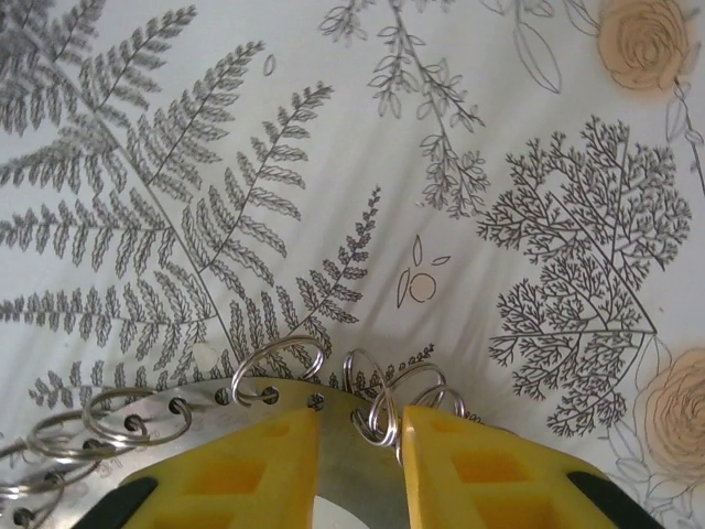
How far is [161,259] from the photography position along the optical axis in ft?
0.348

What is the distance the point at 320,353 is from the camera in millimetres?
111

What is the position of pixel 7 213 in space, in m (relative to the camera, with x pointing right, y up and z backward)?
(-0.084, 0.012, -0.102)

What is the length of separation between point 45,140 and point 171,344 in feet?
0.189

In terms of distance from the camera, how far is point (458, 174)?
0.112 m

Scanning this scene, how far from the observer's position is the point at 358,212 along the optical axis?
0.362ft

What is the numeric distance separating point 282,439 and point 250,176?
6.3 cm

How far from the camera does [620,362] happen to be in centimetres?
11.8

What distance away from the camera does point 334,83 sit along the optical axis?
0.356 ft

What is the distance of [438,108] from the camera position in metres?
0.111

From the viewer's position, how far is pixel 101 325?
10.5cm

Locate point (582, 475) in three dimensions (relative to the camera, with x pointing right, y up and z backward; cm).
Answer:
(3.3, -3.1, -6.2)

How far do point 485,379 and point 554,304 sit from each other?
28 mm

